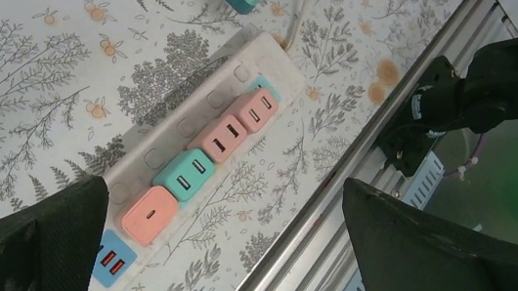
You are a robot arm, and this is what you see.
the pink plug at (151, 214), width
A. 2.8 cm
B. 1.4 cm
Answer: A
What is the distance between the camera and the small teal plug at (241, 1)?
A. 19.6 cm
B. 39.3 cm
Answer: B
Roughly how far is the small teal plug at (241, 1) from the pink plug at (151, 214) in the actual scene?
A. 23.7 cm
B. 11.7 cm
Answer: A
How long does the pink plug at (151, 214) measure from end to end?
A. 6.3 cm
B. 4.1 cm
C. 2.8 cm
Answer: B
